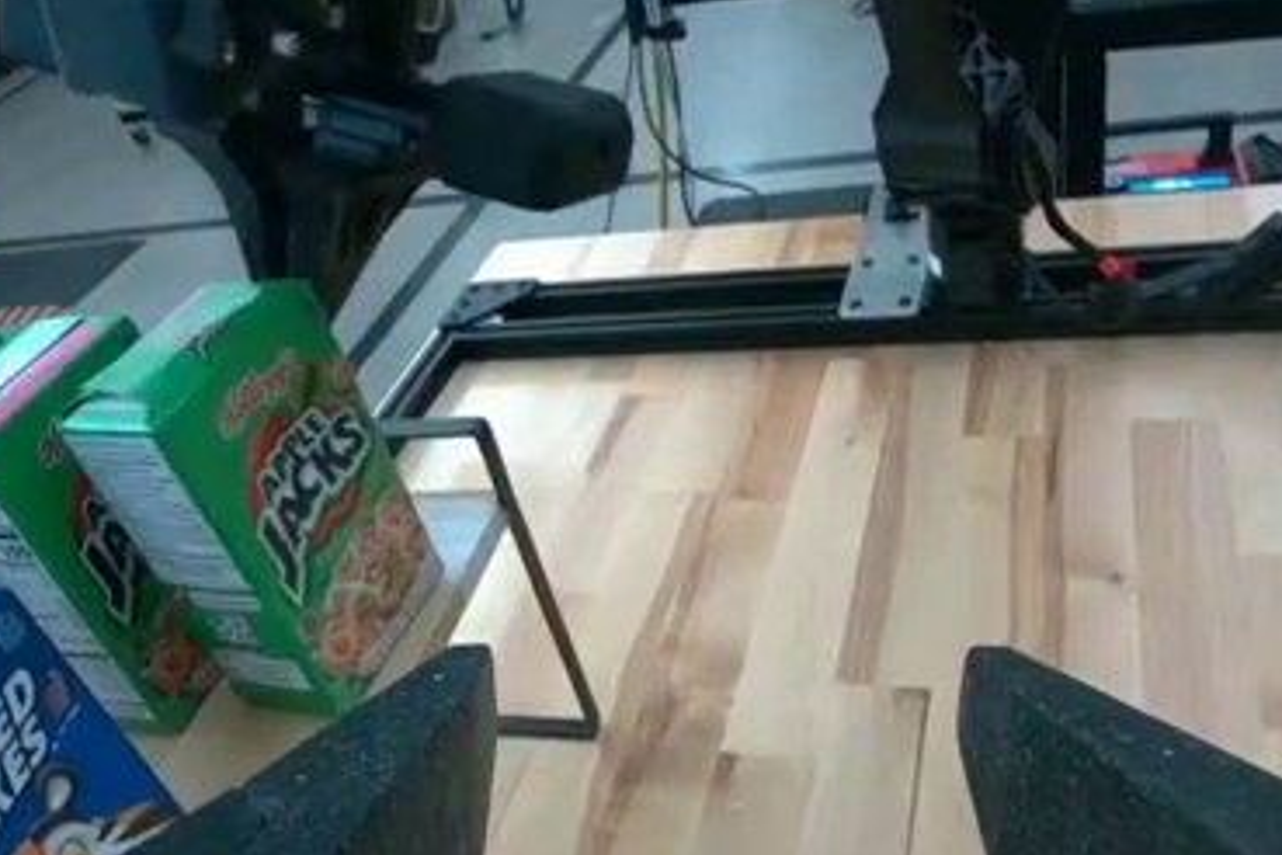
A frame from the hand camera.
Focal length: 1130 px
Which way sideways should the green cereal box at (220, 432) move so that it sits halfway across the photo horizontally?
right
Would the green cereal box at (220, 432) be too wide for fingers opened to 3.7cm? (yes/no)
Yes
